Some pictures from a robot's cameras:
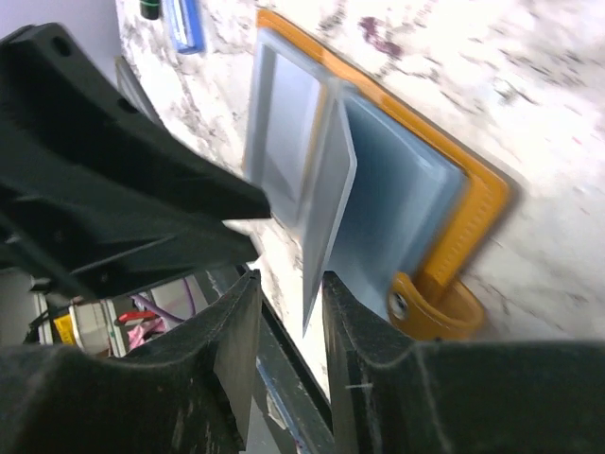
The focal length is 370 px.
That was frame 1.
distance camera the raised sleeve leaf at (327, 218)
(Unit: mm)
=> 139 mm
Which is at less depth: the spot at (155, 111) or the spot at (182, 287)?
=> the spot at (155, 111)
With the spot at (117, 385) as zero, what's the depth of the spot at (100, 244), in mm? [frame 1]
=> 116 mm
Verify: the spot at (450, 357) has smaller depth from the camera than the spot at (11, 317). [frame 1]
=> yes
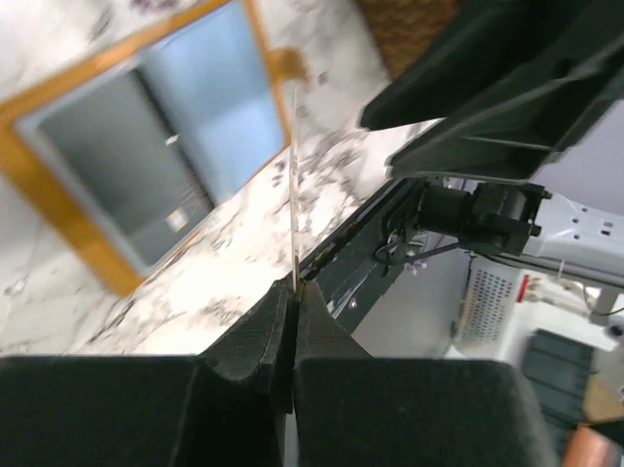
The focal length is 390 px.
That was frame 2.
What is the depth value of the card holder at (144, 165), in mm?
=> 192 mm
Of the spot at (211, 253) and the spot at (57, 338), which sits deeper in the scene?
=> the spot at (211, 253)
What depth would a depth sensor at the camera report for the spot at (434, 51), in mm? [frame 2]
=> 188 mm
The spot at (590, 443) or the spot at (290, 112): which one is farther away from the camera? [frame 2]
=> the spot at (590, 443)
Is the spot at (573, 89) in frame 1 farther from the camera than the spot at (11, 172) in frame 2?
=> no
